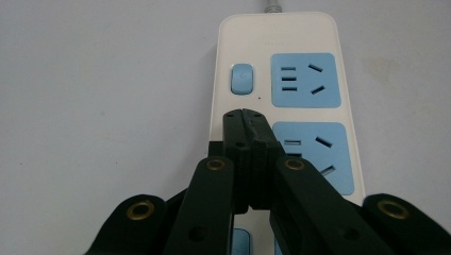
Input: What's the camera's distance to the power strip? A rough figure will do.
Output: About 124 millimeters
Input: Distance between the power strip located at (281, 79) and the blue rocker switch located at (241, 69) please
A rough figure will do.
Output: About 22 millimeters
Input: How wide does the blue rocker switch located at (241, 69) measure? A rough figure will do.
Output: About 11 millimeters
Input: how far away is the blue rocker switch located at (241, 69) from the camera in this shot
A rough figure will do.
Output: About 127 millimeters
